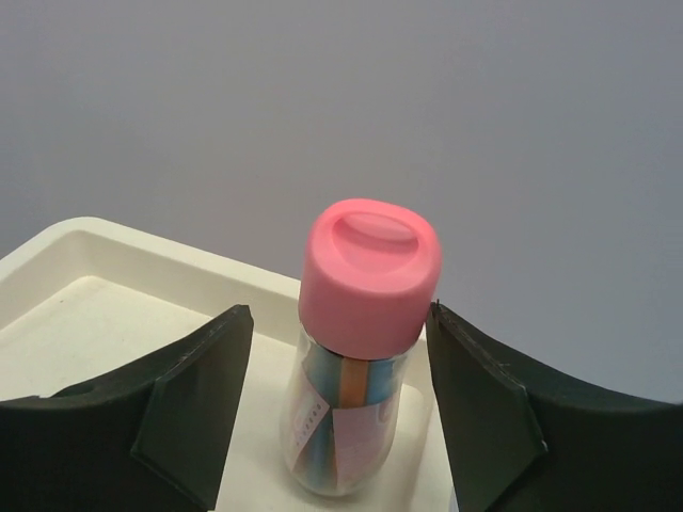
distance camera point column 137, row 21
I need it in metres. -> 0.261
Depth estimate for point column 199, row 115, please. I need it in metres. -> 0.281
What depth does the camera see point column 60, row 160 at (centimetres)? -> 33.9
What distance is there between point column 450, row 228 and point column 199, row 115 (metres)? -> 0.183
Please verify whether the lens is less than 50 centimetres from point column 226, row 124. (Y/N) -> Y
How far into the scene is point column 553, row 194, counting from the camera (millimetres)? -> 237
